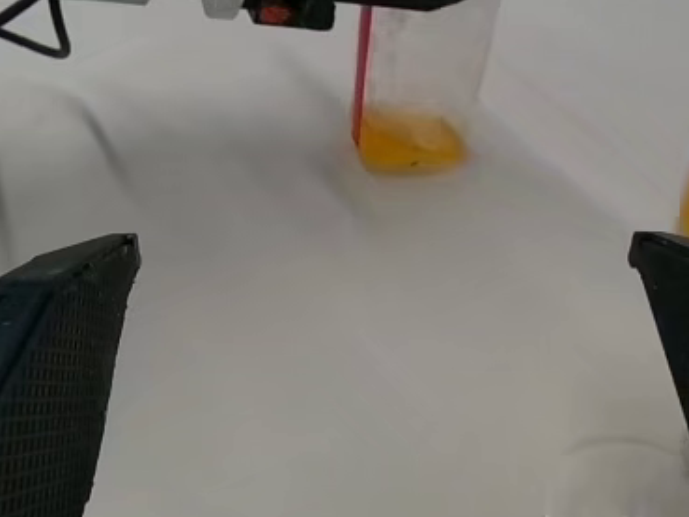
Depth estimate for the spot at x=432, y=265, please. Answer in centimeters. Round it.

About 32 centimeters.

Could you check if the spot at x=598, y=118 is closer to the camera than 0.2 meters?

No

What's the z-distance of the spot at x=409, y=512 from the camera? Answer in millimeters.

It's about 233 millimeters away.

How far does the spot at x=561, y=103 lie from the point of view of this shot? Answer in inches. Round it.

17 inches, roughly.

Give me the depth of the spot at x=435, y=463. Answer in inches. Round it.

10 inches.

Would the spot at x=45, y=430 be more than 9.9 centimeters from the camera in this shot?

No

